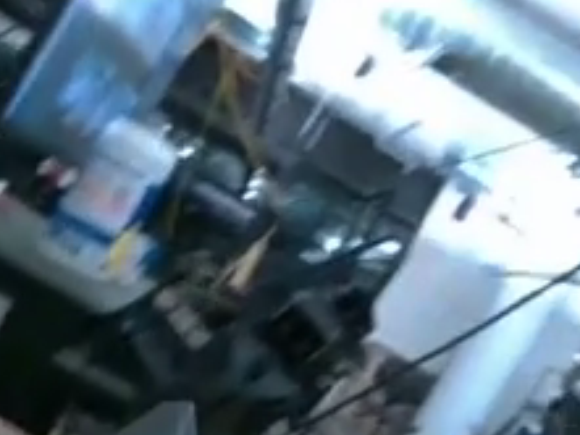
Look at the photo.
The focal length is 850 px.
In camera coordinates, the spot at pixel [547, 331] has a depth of 503.7 cm.
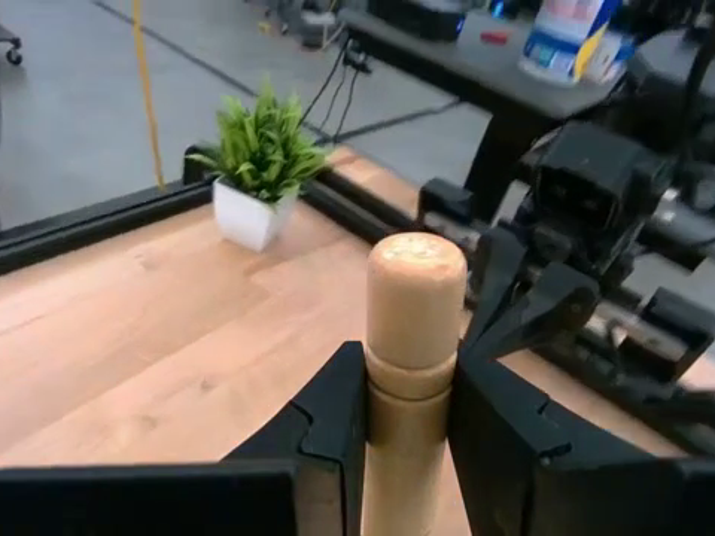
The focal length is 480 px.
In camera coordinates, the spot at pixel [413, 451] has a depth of 9.4 cm.
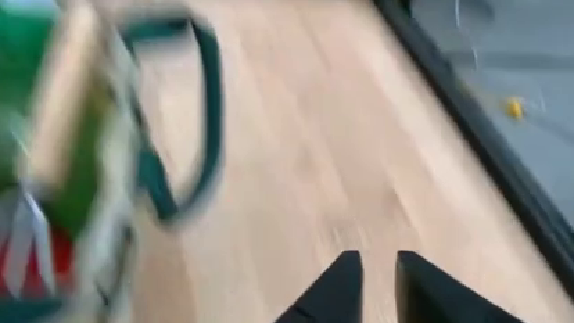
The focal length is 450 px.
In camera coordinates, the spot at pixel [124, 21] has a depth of 24.1 cm.
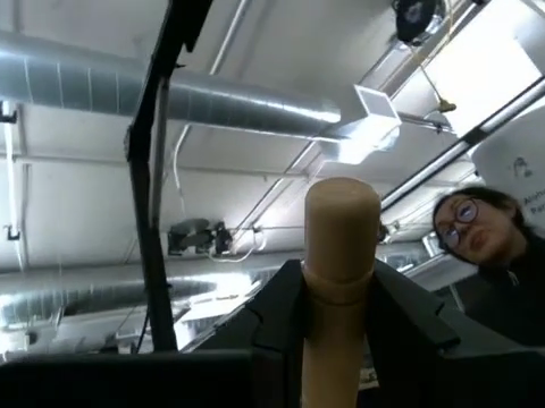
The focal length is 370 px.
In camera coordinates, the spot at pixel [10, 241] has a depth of 313.6 cm.
